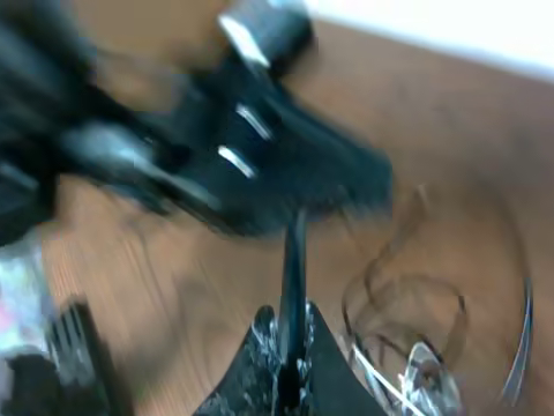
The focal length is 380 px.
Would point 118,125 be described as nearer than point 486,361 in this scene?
Yes

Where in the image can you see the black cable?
(291,260)

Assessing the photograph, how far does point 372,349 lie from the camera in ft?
1.372

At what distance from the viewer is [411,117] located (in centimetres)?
55.6

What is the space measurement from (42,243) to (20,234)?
0.740 metres

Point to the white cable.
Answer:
(376,374)

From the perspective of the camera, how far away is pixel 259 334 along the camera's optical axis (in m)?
0.085

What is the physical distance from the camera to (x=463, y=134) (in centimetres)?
50.2

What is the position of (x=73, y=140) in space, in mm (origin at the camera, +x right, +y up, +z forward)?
(-108, 36, 199)

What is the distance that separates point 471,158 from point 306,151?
1.288 ft

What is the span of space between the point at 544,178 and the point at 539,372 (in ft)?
0.703

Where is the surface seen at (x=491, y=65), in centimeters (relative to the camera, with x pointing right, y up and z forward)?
(31.2, 20.8, 53.9)

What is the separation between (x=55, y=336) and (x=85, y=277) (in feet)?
0.382

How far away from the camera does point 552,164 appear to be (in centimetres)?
43.1

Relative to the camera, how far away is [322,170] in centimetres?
16.5

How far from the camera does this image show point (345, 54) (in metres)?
0.698

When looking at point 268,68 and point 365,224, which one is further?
point 365,224

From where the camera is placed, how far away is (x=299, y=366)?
7.0 centimetres

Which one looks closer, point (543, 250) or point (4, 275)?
point (543, 250)
